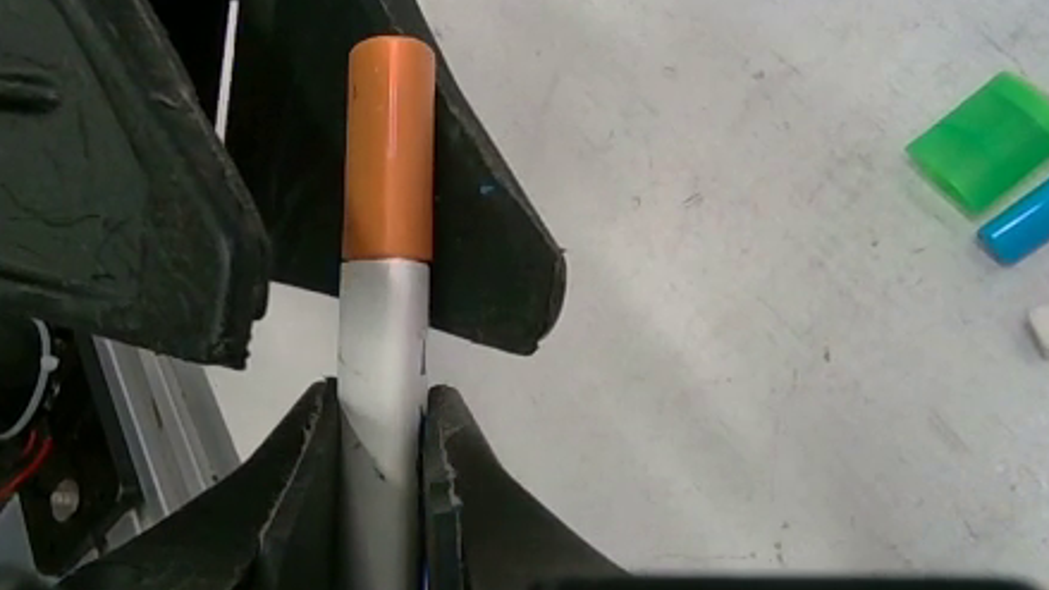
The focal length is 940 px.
The width of the orange cap @ (390, 123) is 0.012 m.
In this photo, of the orange cap @ (390, 123) and the bright green cap @ (1007, 130), the one closer to the camera is the orange cap.
The estimated length of the orange cap @ (390, 123) is 0.031 m.
